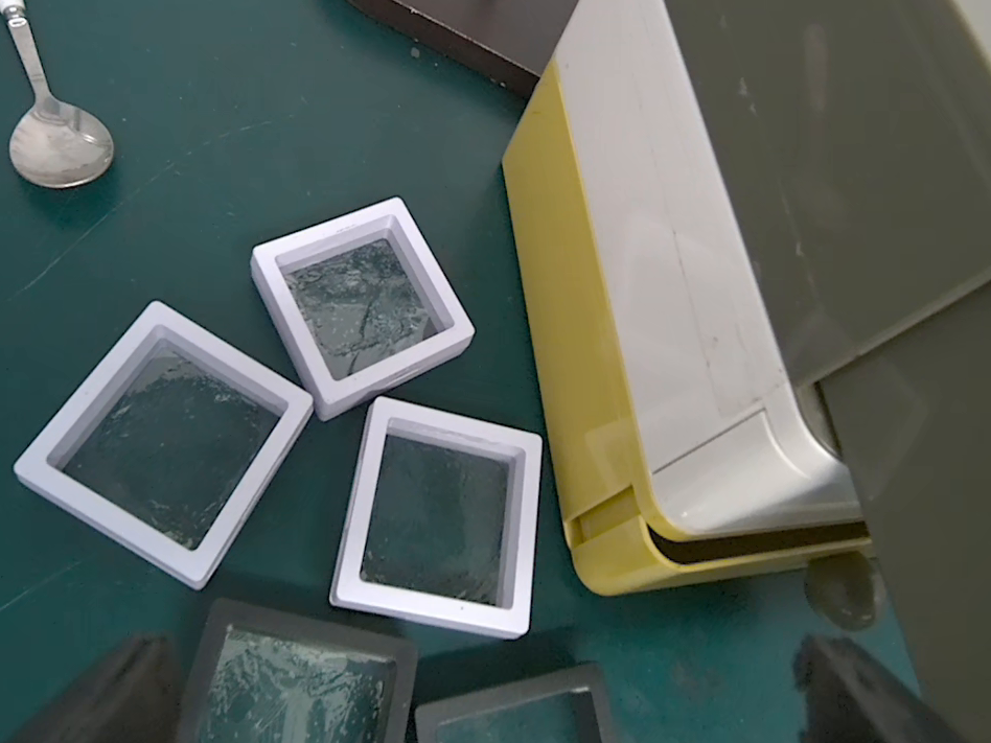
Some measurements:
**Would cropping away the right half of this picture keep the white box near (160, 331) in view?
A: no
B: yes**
B

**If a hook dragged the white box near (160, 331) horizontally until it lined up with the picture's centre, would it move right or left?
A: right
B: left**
A

